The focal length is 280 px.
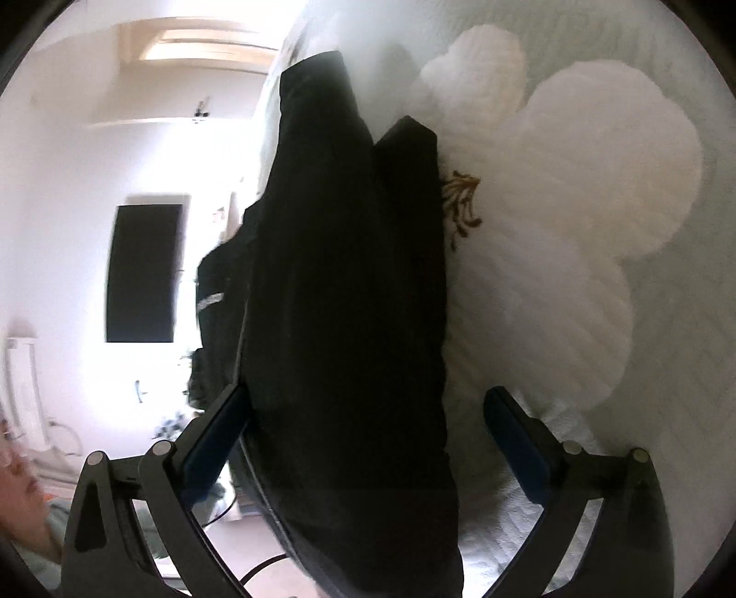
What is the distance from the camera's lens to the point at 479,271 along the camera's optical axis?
0.328 feet

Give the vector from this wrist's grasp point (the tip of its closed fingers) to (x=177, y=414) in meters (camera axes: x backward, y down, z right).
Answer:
(-1.328, 0.657, -1.229)

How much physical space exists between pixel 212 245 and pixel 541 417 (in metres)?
2.091

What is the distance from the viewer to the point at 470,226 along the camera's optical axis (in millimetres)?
102

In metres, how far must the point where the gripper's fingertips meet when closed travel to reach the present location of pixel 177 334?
1.862

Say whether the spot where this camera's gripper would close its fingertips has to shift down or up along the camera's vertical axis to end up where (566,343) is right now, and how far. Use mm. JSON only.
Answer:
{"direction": "up", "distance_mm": 26}

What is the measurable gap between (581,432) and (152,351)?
1.989 metres

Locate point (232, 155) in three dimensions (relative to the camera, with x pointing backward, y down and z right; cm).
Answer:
(-184.6, -122.6, -106.6)

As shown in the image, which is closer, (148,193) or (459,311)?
(459,311)

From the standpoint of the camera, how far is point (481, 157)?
3.61 inches

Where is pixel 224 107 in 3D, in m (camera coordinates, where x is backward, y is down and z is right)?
(-1.644, -1.623, -1.138)

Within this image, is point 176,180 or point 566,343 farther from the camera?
point 176,180

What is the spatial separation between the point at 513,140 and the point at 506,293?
56mm

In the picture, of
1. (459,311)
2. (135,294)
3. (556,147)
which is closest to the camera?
(556,147)

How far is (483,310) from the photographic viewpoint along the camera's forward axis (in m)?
0.099

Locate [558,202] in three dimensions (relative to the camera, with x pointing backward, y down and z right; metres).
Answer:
(-0.067, -0.032, 0.059)

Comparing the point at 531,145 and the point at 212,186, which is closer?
the point at 531,145

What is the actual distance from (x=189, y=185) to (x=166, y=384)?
1.427 m

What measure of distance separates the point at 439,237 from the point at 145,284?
1.959 metres

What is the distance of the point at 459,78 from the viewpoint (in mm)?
92

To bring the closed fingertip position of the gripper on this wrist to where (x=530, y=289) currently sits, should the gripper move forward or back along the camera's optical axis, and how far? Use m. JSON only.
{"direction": "back", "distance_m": 0.048}

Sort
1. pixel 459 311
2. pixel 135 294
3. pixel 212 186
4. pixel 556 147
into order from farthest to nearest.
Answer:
pixel 212 186
pixel 135 294
pixel 459 311
pixel 556 147

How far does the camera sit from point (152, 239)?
57.96 inches

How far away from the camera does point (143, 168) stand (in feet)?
4.667

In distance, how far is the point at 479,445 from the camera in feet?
0.320

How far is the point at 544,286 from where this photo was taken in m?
0.075

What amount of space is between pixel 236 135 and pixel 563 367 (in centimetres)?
258.0
